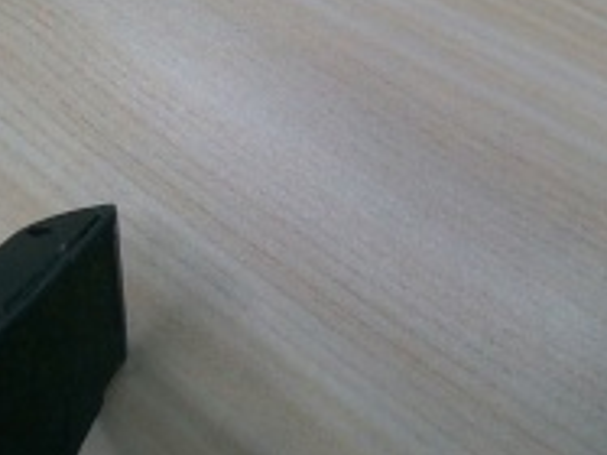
Determine whether point x=559, y=238 is positioned at a distance of less than 8 cm from the camera. True or false?
false
Determine whether point x=293, y=352 is positioned at a distance of less than 7 cm from the camera. True or false?
false
Determine whether point x=189, y=37 is positioned at a distance of less than 30 cm from the camera. True or false?
true
Determine whether point x=40, y=404 is positioned at a distance of less than 10 cm from the camera. True or false?
true
Determine whether point x=491, y=196 is positioned at a distance of less than 20 cm from the camera. True or false?
true
Determine whether point x=504, y=69 is positioned at a distance of less than 20 cm from the camera. True or false?
true
How far is point x=219, y=193 from me, looking through this camera (cm)?
11.4 cm
